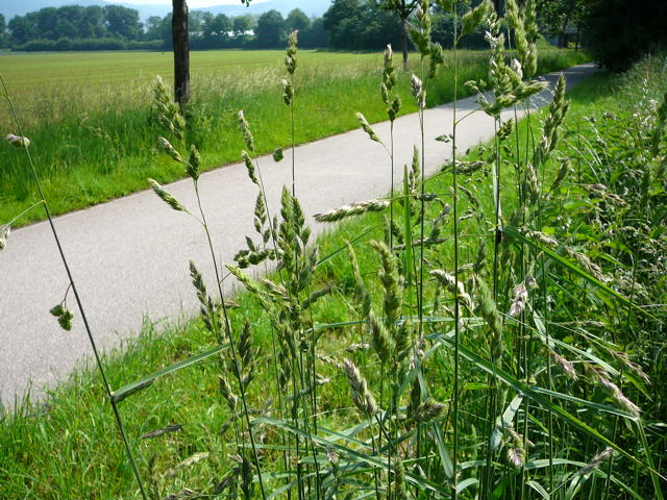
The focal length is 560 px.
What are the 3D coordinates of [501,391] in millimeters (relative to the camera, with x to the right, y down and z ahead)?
(444, 373, 1479)

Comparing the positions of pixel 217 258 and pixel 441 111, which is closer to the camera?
pixel 217 258

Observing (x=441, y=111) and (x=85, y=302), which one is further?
(x=441, y=111)

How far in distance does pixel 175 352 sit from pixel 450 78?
59.3 feet

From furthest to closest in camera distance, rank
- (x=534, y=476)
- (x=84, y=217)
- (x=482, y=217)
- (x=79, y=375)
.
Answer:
1. (x=84, y=217)
2. (x=79, y=375)
3. (x=482, y=217)
4. (x=534, y=476)

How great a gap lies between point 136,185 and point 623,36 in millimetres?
27644

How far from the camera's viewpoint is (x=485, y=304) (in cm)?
97

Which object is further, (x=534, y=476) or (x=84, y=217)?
(x=84, y=217)

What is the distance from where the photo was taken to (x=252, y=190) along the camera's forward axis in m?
8.34

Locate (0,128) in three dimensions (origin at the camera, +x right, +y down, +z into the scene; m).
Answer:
(-5.91, -2.16, 9.95)

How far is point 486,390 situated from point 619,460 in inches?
20.1

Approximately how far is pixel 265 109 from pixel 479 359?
1189cm

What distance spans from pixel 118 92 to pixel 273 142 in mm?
4543

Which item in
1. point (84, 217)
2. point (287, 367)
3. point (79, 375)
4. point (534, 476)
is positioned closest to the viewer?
point (287, 367)

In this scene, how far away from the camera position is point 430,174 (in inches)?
319

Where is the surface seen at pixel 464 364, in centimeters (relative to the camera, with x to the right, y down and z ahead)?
(54, 47, 232)

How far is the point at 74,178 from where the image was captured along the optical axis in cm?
802

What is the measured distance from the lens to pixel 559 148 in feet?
25.4

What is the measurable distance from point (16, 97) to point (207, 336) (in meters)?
16.0

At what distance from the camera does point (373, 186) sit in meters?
8.27

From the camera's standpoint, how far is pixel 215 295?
529cm

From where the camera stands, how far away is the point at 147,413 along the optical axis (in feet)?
9.48

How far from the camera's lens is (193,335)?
3.92 m
